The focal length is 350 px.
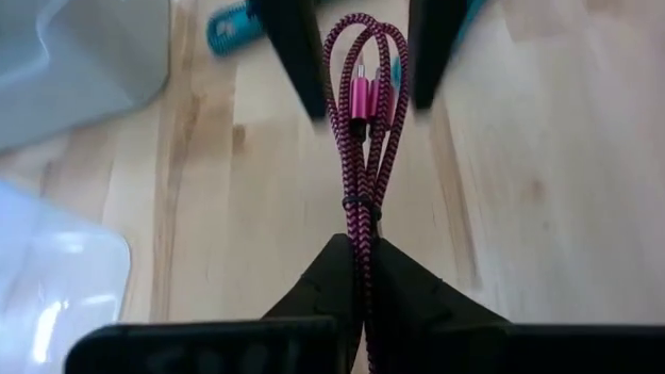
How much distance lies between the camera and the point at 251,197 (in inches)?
7.56

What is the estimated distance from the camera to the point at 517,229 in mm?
154

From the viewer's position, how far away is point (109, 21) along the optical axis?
0.191 metres

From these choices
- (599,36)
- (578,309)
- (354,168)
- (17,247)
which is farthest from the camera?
(17,247)

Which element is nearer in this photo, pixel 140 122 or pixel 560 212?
pixel 560 212

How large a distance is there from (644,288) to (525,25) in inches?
5.69

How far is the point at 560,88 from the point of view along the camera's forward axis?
0.175 m

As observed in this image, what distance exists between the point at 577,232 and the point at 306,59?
140 mm

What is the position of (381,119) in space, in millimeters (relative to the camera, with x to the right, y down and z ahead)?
(15, -21, 106)

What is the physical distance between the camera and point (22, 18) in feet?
0.942

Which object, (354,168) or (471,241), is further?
(471,241)

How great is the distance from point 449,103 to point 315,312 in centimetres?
15.6

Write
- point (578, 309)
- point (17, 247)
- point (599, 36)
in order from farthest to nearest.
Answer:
1. point (17, 247)
2. point (599, 36)
3. point (578, 309)

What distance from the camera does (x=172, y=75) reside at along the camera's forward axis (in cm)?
24.3

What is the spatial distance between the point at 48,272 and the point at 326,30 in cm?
22.7

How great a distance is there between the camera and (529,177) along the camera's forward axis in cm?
16.2

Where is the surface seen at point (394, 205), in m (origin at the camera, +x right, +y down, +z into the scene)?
(0.031, 0.009, 0.172)

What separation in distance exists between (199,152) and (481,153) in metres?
0.162

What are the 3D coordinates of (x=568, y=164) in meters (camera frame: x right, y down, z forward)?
(0.110, -0.010, 0.160)

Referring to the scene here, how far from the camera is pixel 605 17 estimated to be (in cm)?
18.3

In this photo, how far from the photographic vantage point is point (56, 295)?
196 millimetres

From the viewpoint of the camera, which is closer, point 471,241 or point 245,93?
point 471,241

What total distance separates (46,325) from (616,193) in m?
0.298
